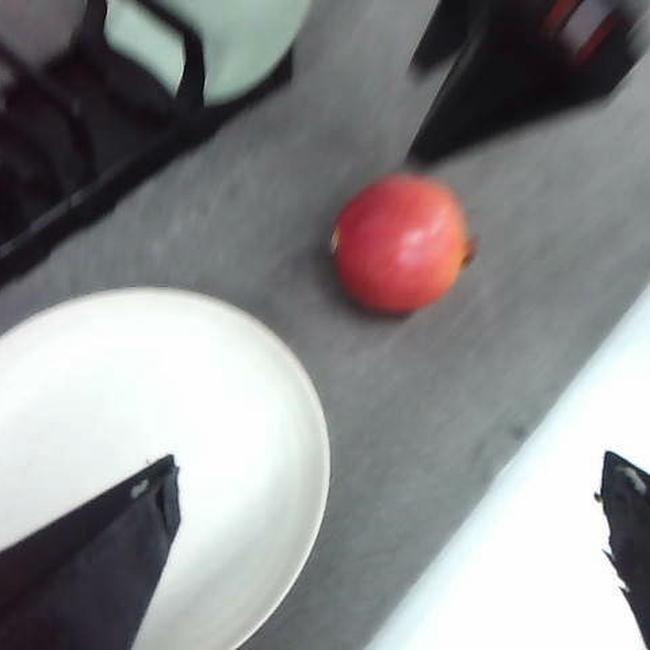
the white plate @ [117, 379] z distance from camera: 350 mm.
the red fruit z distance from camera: 348 mm.
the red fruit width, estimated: 80 mm.
